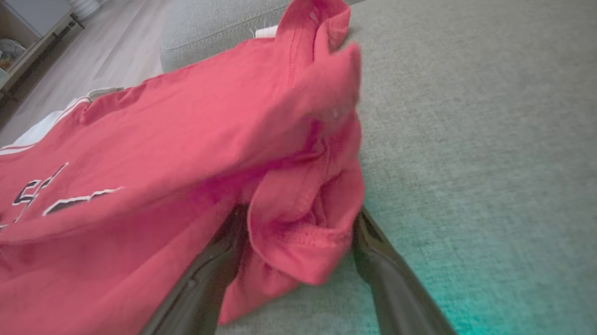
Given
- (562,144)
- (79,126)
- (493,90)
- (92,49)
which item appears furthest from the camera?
(92,49)

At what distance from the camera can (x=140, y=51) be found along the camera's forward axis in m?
1.406

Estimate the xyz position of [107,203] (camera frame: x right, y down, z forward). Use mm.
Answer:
(-87, 16, 107)

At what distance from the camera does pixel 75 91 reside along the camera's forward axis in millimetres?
1402

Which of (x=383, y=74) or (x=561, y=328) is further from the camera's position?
(x=383, y=74)

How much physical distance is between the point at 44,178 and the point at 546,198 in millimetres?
301

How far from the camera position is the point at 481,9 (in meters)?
0.165

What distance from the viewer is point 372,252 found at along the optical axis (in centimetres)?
7.8

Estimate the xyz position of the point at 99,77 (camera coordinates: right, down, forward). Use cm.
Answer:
(-113.3, -51.5, 138.9)

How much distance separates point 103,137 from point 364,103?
0.642 feet

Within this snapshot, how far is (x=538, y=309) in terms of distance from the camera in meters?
0.068

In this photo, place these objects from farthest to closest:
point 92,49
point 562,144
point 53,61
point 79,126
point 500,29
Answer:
1. point 53,61
2. point 92,49
3. point 79,126
4. point 500,29
5. point 562,144

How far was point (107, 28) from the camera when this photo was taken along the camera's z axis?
6.349ft

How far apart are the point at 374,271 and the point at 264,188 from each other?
45 millimetres

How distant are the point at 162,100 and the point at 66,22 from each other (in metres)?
2.948

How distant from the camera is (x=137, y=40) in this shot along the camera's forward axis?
60.29 inches

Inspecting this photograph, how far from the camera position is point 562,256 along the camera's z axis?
2.91 inches

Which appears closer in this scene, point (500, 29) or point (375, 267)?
point (375, 267)

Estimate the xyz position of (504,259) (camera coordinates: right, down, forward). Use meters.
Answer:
(0.069, 0.031, 0.078)

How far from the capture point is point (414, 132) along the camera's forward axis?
11.5cm

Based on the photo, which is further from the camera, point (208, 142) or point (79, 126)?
point (79, 126)

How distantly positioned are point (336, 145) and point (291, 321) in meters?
0.067

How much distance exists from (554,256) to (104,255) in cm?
19.5
